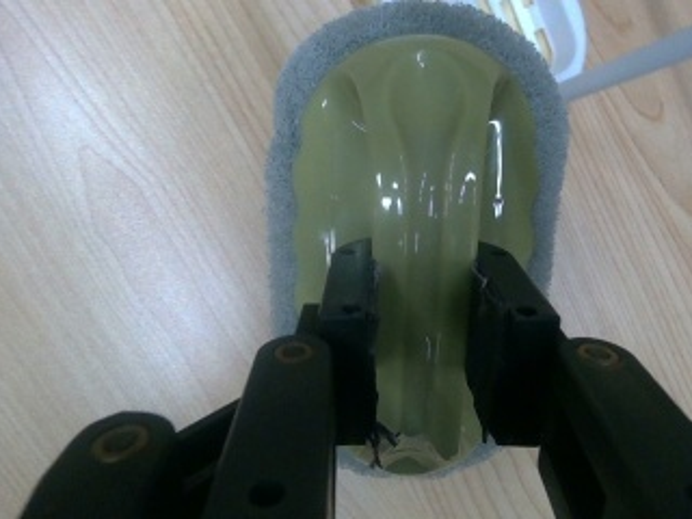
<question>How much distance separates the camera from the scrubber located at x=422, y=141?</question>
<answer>The scrubber located at x=422, y=141 is at a depth of 91 millimeters.</answer>
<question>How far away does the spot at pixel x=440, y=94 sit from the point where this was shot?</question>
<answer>The z-distance from the camera to the spot at pixel x=440, y=94 is 91 millimeters.</answer>
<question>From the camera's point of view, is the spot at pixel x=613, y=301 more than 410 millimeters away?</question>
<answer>no</answer>
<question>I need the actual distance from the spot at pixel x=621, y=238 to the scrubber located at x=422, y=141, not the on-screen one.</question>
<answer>Measured in 3D, the distance from the spot at pixel x=621, y=238 to the scrubber located at x=422, y=141 is 163 millimeters.</answer>
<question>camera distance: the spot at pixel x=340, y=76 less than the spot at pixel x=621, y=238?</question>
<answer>yes</answer>
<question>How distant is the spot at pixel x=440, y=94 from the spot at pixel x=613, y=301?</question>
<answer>Taking depth into account, the spot at pixel x=613, y=301 and the spot at pixel x=440, y=94 are 169 millimeters apart.</answer>
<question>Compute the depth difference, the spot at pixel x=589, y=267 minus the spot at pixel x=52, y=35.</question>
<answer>With the spot at pixel x=52, y=35 set to zero depth, the spot at pixel x=589, y=267 sits at 34 millimeters.</answer>
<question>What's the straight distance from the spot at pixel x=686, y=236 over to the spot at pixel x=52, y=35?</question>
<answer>The direct distance between the spot at pixel x=686, y=236 and the spot at pixel x=52, y=35 works out to 279 millimeters.</answer>
